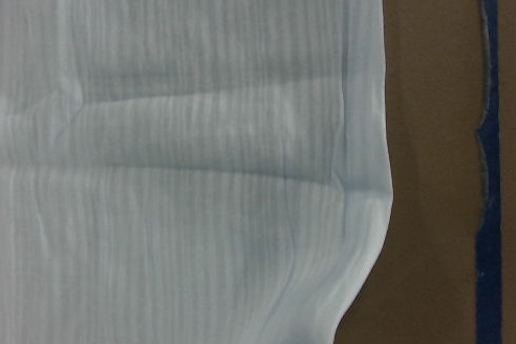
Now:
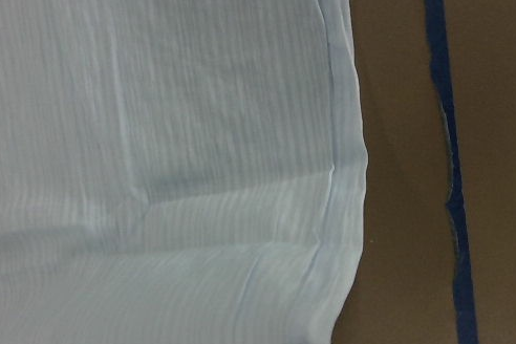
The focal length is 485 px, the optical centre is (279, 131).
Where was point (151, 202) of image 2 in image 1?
[87, 100]
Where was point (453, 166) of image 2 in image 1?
[490, 83]
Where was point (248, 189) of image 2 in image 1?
[221, 92]
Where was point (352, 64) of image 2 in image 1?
out of view
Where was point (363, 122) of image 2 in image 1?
[382, 17]
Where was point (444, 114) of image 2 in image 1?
[484, 17]
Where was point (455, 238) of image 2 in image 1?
[485, 176]
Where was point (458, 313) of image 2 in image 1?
[480, 274]
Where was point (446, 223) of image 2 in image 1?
[474, 156]
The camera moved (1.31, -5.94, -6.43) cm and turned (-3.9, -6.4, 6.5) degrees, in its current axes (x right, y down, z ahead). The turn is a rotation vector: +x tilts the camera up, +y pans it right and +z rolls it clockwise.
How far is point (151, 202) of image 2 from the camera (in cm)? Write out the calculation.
In image 1: (87, 100)
Lens distortion: small
Without the rotation = (87, 100) rotated by (3.9, 6.4, -6.5) degrees = (142, 87)
Disparity in y = 87 − 202 = -115 px
Pixels from centre = 87 − 131 = -44 px
Depth = (focal length × move down − pixels from centre × move ahead) ÷ disparity = (485 × (-5.94) − (-44) × (-6.43)) ÷ (-115) = (-2880.9 − 282.92) ÷ (-115) = -3163.82 ÷ (-115) = 27.5 cm
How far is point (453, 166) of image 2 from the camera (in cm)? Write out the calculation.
In image 1: (490, 83)
Lens distortion: small
Without the rotation = (490, 83) rotated by (3.9, 6.4, -6.5) degrees = (551, 17)
Disparity in y = 17 − 166 = -149 px
Pixels from centre = 17 − 131 = -114 px
Depth = (focal length × move down − pixels from centre × move ahead) ÷ disparity = (485 × (-5.94) − (-114) × (-6.43)) ÷ (-149) = (-2880.9 − 733.02) ÷ (-149) = -3613.92 ÷ (-149) = 24.3 cm
